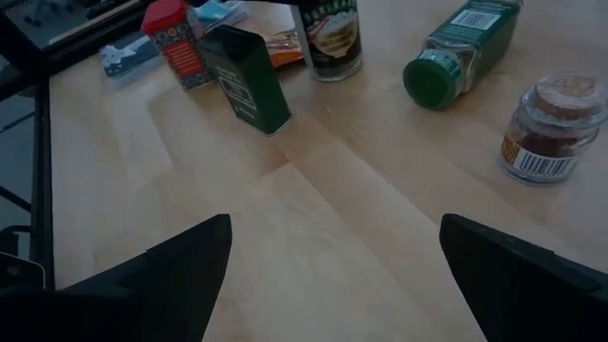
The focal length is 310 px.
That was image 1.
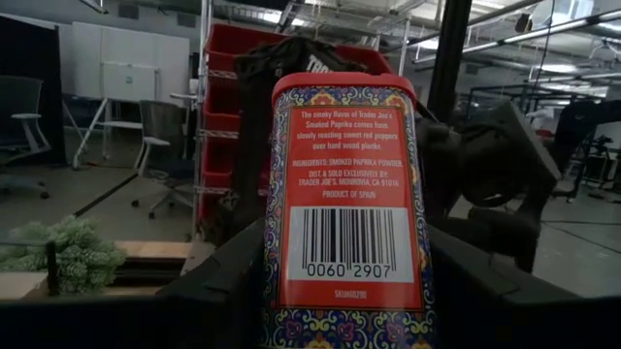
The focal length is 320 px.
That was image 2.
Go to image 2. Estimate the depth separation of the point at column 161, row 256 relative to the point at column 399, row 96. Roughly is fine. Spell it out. fifty-three centimetres
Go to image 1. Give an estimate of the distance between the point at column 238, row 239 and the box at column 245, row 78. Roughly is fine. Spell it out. twelve centimetres
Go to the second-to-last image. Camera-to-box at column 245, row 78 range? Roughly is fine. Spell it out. twenty-three centimetres
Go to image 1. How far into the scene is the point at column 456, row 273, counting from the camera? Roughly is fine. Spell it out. ten centimetres
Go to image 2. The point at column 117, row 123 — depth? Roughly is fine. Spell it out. four hundred fifty-six centimetres
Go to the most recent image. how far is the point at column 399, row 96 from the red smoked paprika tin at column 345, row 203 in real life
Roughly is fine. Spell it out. four centimetres
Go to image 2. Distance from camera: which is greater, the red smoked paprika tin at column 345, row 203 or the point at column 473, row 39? the point at column 473, row 39
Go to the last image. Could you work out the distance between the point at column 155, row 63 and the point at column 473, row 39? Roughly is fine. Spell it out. four hundred seventy-four centimetres
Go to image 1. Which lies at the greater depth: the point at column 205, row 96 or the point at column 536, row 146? the point at column 205, row 96
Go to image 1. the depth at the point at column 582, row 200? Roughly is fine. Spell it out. eighteen centimetres
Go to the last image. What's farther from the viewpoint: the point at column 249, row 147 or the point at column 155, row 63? the point at column 155, row 63
